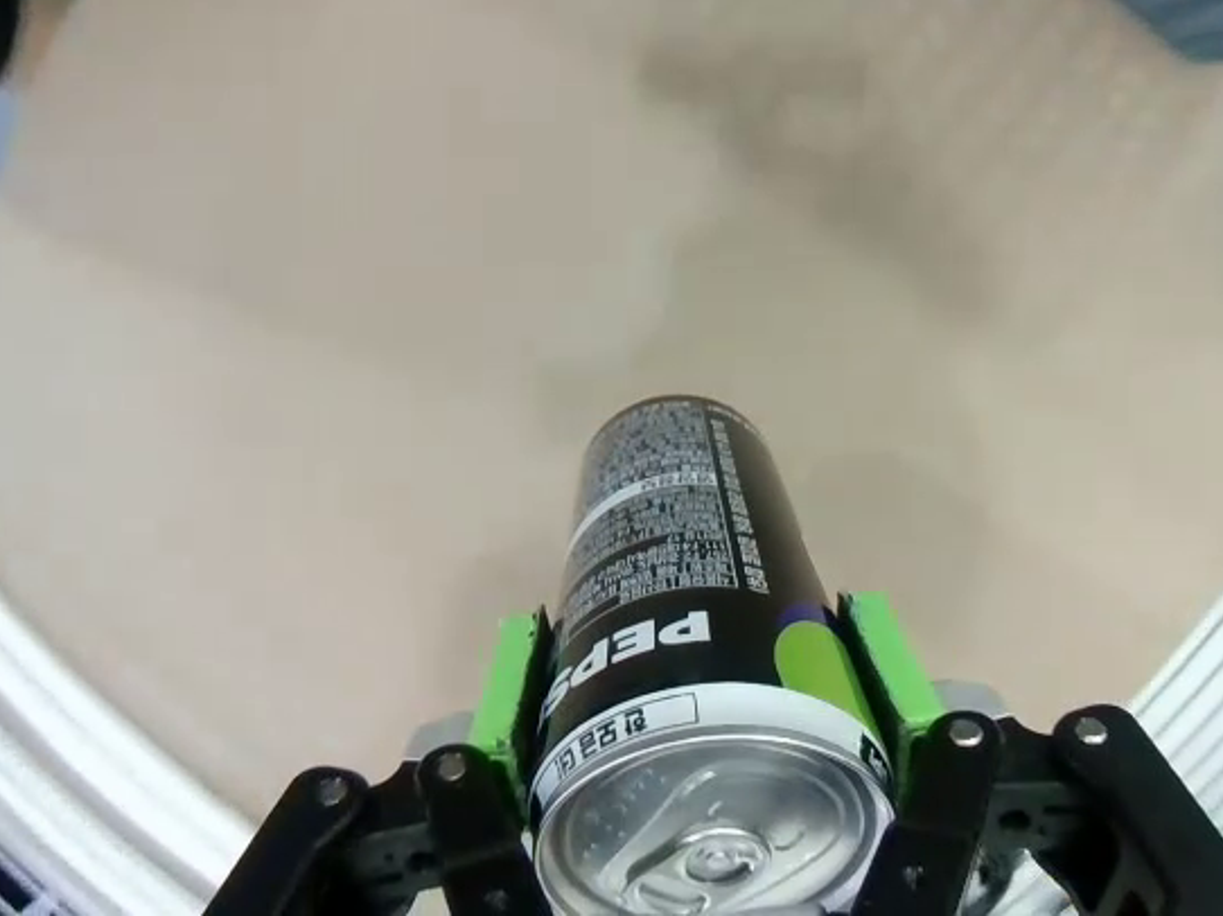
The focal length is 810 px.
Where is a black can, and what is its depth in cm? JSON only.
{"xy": [711, 779], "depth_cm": 9.9}
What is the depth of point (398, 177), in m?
0.288
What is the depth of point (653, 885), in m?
0.104
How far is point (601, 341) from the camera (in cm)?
29.8
